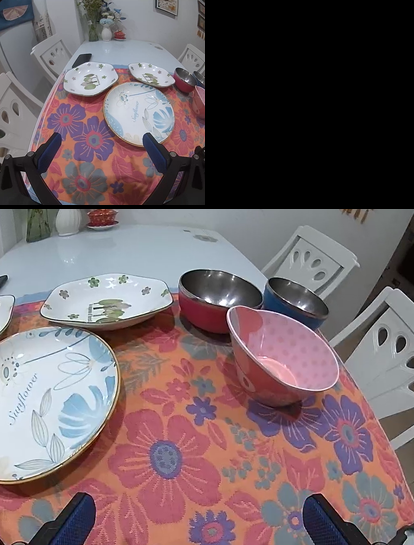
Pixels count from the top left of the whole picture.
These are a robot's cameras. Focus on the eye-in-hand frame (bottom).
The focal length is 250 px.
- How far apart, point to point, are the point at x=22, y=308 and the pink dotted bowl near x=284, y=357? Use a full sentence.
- The point at x=22, y=308 and the pink dotted bowl near x=284, y=357 sit about 42.3 cm from each other.
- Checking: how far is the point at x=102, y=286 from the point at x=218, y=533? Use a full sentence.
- The straight-line distance between the point at x=102, y=286 and the point at x=218, y=533 is 40.1 cm.
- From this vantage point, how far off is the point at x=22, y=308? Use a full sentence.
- From the viewpoint of this photo, the point at x=22, y=308 is 32.4 cm away.
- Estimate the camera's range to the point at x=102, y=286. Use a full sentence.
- The estimated depth of the point at x=102, y=286 from the camera is 38.0 cm.
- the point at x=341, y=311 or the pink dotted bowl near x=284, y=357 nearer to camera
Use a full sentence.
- Of the point at x=341, y=311 and the pink dotted bowl near x=284, y=357, the shallower in depth is the pink dotted bowl near x=284, y=357.
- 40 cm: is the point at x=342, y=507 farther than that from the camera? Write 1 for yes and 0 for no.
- 0
